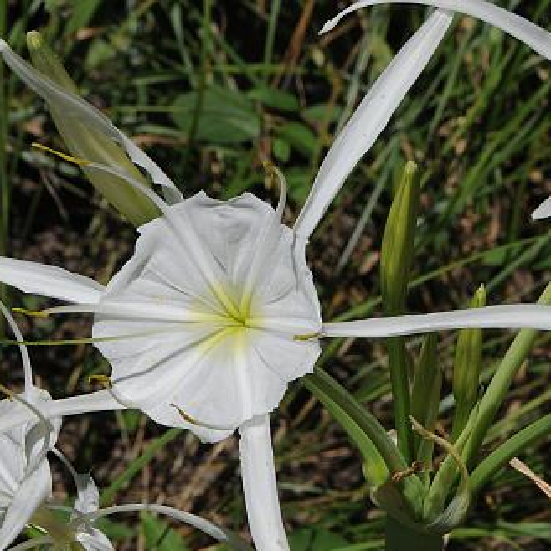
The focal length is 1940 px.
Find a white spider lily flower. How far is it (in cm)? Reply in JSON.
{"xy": [238, 307], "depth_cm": 61.3}
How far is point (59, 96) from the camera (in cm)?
57.5
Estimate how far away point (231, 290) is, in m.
0.609
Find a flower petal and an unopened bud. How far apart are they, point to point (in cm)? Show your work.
Flower petal: pixel (491, 322), depth ≈ 56.0 cm
Unopened bud: pixel (91, 141), depth ≈ 59.5 cm
Gap in the image plane ≈ 13.1 cm
Depth gap = 59.5 - 56.0 = 3.5 cm
Straight-line distance = sqrt(gap in the image plane^2 + depth gap^2) = sqrt(13.1^2 + 3.5^2) = 13.6 cm
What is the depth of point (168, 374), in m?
0.606
